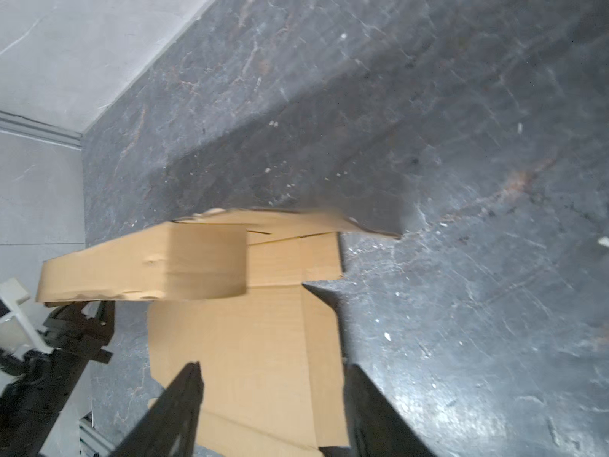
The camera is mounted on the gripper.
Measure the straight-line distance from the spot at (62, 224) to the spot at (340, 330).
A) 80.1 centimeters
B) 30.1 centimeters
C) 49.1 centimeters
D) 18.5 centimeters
A
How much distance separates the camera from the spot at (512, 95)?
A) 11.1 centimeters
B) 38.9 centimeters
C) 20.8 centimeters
C
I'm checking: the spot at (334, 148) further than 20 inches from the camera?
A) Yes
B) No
B
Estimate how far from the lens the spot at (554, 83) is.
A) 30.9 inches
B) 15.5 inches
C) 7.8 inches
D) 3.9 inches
C
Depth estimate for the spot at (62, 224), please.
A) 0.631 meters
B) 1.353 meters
A
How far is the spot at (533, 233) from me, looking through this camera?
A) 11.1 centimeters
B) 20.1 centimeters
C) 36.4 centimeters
B
